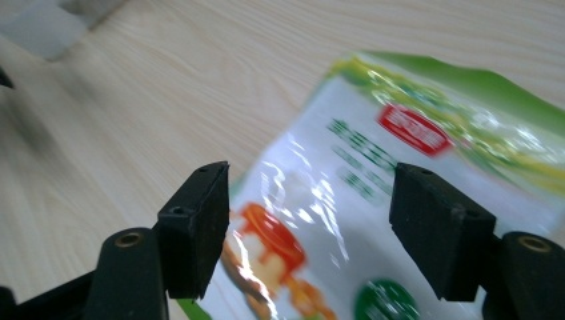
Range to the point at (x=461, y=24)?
About 20.6 cm from the camera.
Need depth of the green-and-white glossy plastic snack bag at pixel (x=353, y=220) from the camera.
Depth: 12.7 cm.
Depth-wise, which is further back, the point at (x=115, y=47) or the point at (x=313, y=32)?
The point at (x=115, y=47), by depth.
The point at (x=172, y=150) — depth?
I'd say 22.4 cm.
